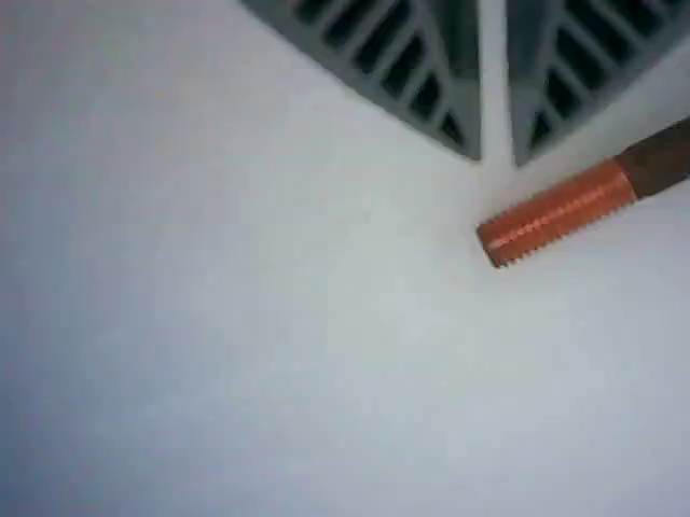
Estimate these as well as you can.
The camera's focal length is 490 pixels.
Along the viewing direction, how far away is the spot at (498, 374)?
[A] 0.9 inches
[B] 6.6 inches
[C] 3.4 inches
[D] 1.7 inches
[B] 6.6 inches
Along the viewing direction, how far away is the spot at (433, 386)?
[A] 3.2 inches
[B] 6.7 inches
[B] 6.7 inches
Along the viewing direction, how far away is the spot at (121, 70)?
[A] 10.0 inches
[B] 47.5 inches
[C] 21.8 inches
[A] 10.0 inches
